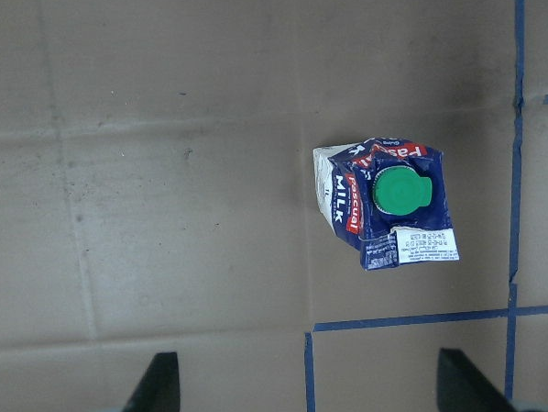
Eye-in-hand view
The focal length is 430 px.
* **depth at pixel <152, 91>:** 43.9 centimeters
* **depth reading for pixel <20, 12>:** 42.2 centimeters
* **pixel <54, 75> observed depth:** 43.4 centimeters
